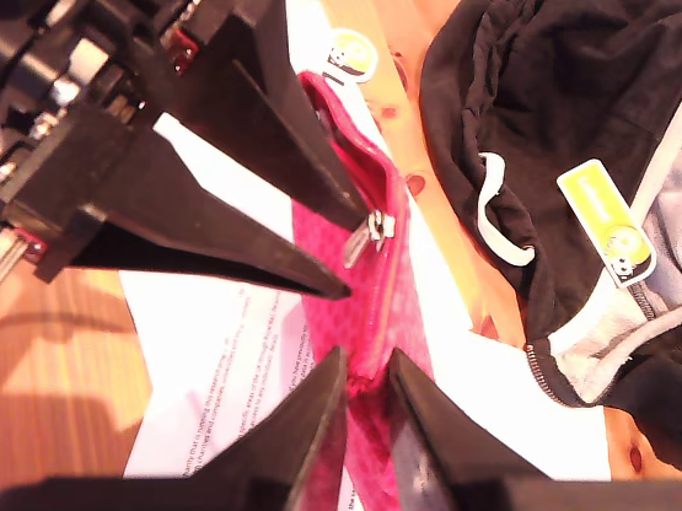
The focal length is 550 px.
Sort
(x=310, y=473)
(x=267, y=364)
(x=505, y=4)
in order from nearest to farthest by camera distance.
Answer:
(x=310, y=473) < (x=267, y=364) < (x=505, y=4)

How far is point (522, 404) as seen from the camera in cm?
37.4

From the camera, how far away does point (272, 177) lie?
0.616ft

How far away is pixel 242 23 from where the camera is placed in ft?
0.477

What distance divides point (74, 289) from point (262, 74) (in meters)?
0.198

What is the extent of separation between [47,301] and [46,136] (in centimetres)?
20.2

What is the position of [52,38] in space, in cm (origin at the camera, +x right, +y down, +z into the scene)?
(-6.2, -4.6, 12.1)

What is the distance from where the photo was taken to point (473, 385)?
1.202 feet

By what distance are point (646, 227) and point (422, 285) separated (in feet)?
0.647

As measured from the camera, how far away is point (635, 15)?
43.7 centimetres

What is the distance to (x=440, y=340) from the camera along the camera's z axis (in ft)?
1.220

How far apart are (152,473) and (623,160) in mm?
403

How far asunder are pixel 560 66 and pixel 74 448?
44.6cm

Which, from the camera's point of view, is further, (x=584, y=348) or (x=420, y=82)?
(x=420, y=82)

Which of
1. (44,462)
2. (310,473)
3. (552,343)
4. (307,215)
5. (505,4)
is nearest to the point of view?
(310,473)

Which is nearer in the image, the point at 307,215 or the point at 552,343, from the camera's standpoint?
the point at 307,215

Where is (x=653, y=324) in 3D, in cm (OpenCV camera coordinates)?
(23.2, 5.2, 40.8)

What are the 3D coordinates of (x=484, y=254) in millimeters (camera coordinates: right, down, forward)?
(109, 0, 418)

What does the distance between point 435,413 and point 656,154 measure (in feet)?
1.367

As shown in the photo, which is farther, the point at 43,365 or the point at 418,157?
the point at 418,157

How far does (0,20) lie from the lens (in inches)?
4.56

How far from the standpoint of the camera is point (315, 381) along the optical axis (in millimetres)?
111

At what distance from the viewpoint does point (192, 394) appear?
0.980 feet
